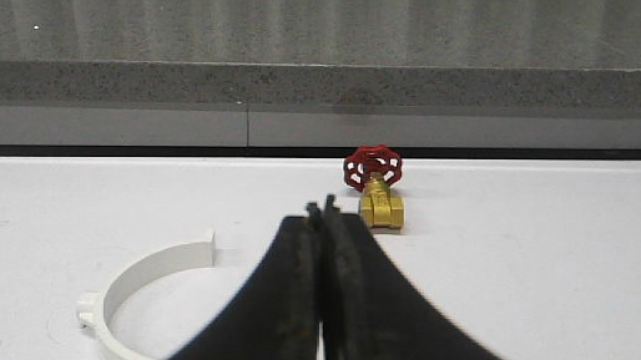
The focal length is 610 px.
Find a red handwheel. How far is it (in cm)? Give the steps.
Pixel: (371, 160)
Opposite edges: (344, 170), (400, 164)
Size in pixels = √((400 - 344)² + (170 - 164)²) = 56 px
Real size ≈ 4.8 cm
Distance = focal length × real size / size in pixels = 610 × 4.8 / 56 = 52.3 cm
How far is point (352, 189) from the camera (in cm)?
54.1
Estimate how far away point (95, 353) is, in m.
0.36
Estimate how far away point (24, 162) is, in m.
0.58
